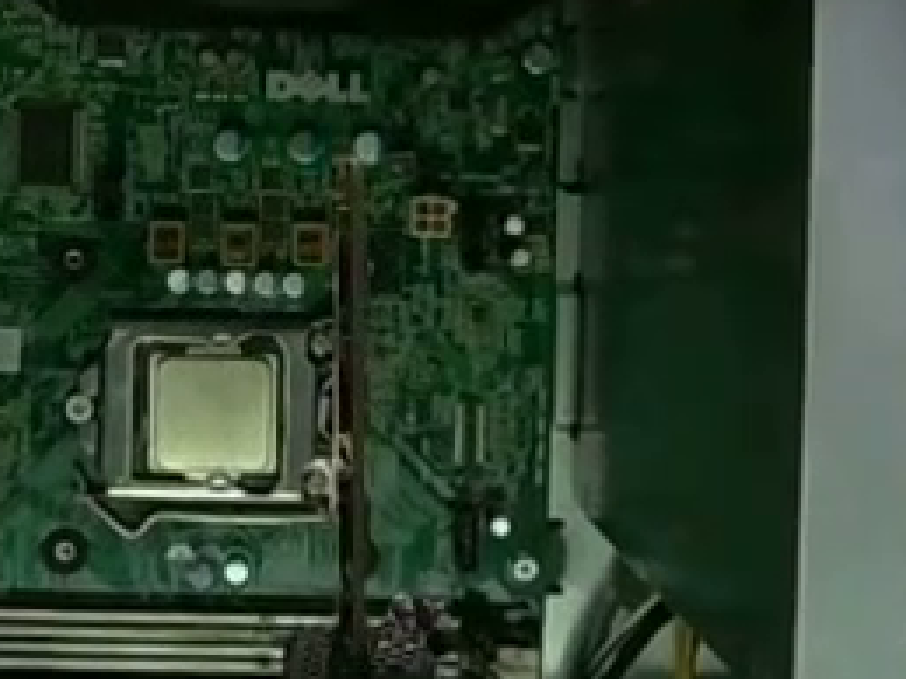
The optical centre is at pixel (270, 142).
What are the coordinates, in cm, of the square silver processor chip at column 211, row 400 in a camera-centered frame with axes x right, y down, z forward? (-1.5, 6.6, 35.3)
